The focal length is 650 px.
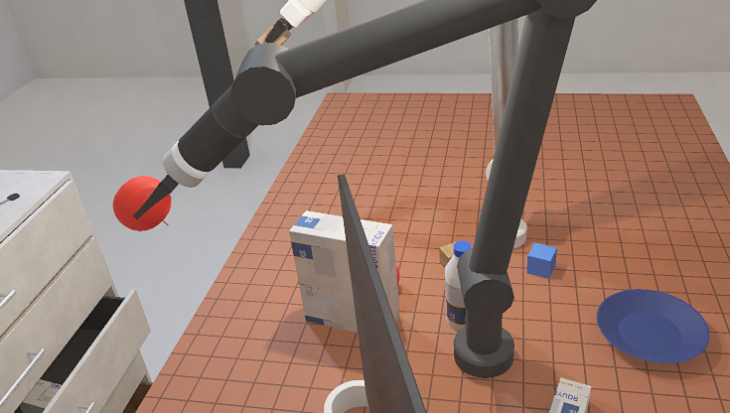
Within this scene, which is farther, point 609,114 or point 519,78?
point 609,114

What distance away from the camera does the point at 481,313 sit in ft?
3.204

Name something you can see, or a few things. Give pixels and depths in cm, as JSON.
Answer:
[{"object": "plate", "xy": [653, 326], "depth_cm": 110.1}, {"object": "block", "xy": [541, 260], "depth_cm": 121.8}, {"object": "box", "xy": [332, 267], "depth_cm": 109.4}]

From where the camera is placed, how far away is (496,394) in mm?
1017

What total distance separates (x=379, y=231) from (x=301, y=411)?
1.013 ft

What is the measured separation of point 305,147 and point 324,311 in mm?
709

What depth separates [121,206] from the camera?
2.895 feet

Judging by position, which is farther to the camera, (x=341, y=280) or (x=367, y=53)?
(x=341, y=280)

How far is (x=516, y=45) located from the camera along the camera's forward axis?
3.662ft

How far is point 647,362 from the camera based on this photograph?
3.415ft

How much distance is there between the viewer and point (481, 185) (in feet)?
5.032

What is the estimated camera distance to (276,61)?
0.774 meters

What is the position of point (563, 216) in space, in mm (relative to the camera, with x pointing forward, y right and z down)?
(1397, 431, 23)

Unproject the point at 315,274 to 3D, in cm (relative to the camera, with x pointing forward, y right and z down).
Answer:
(112.0, -8.5, 11.7)

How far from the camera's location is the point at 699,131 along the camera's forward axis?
5.432 ft

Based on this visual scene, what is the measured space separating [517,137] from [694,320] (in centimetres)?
52.3

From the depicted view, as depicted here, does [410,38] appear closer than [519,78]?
Yes

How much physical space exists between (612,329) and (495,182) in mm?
406
